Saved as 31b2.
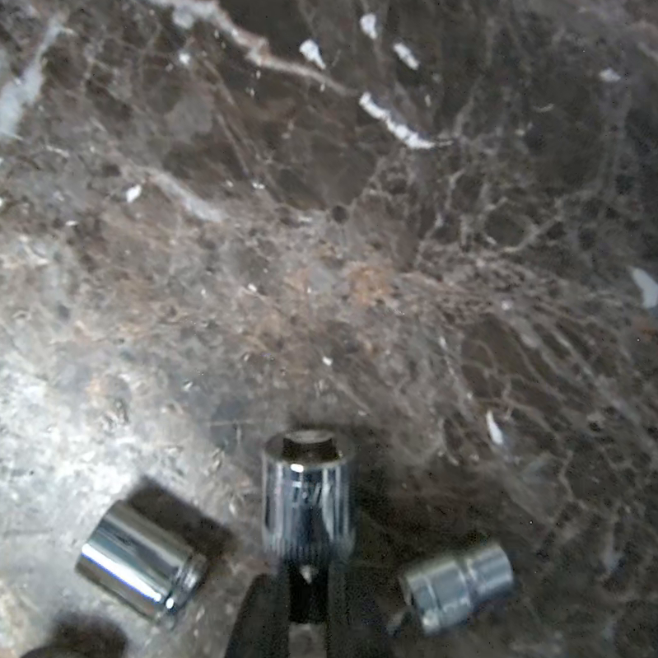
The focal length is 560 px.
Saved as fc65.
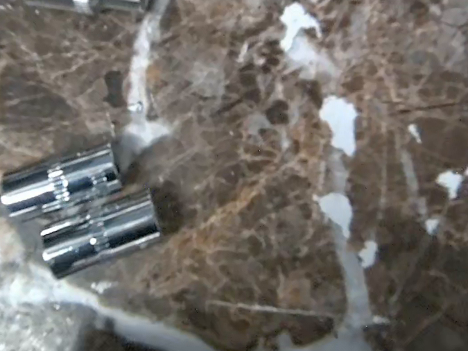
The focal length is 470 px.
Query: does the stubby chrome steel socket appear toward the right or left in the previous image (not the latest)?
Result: Right
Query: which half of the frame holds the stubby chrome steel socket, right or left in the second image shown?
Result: Left
